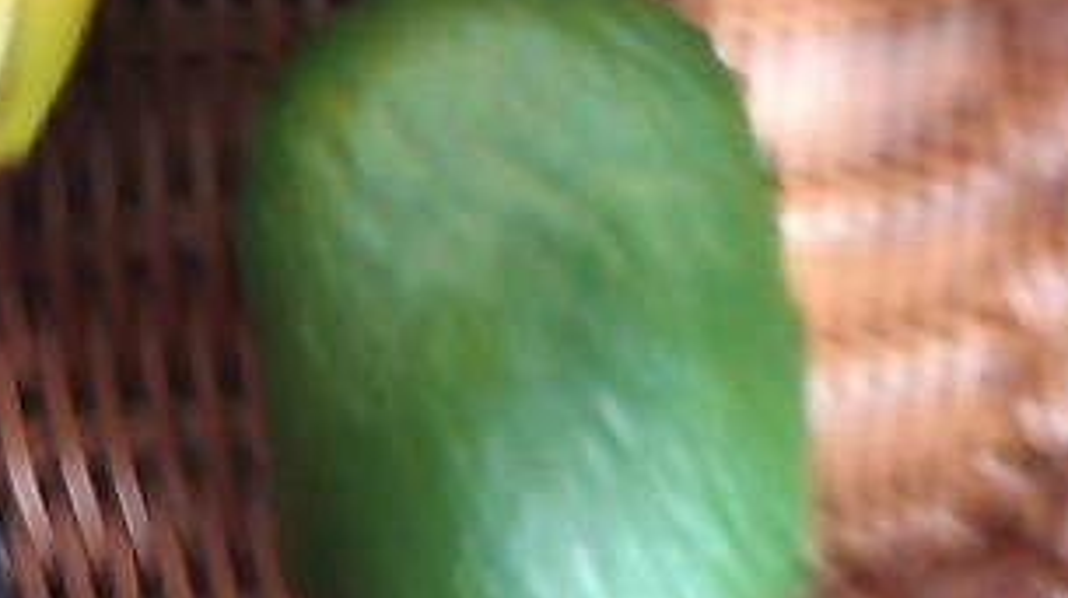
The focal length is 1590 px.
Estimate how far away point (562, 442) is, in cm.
13.4
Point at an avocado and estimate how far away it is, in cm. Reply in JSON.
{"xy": [509, 225], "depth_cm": 13.6}
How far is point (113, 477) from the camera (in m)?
0.18
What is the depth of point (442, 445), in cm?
13.5
